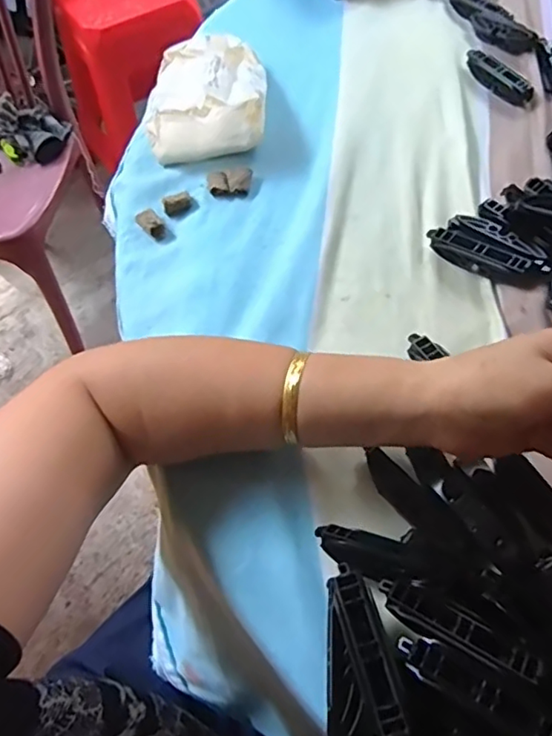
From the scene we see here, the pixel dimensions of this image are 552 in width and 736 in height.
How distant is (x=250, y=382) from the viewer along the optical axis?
12.37 inches

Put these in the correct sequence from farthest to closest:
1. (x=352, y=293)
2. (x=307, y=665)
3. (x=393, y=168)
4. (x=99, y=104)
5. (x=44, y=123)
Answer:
(x=99, y=104)
(x=44, y=123)
(x=393, y=168)
(x=352, y=293)
(x=307, y=665)

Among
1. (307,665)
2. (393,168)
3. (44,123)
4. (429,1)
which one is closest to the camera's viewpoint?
(307,665)

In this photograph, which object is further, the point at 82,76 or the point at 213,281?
the point at 82,76

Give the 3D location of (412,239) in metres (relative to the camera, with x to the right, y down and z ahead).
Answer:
(0.108, -0.101, 0.452)

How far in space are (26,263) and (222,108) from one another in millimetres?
733

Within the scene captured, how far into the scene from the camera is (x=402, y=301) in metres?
0.423

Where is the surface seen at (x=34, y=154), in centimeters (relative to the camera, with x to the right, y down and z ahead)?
(-48.9, -43.2, 116.2)

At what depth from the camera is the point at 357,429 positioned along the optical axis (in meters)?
0.310

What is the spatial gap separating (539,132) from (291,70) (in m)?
0.248

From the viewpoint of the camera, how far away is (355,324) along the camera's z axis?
16.19 inches

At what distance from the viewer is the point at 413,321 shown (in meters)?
0.410

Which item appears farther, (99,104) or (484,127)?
(99,104)

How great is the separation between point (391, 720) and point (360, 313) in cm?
25.4

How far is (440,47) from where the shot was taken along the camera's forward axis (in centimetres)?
58.0

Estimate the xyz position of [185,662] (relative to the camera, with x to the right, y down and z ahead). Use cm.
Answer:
(-7.0, 22.7, 44.2)

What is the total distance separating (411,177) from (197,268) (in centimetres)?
19.7

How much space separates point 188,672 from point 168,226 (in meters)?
0.355

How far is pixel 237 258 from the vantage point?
45.5cm

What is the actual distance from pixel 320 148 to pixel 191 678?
45.2 cm

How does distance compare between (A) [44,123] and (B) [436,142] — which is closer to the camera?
(B) [436,142]

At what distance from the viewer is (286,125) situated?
536 mm

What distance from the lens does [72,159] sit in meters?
1.234
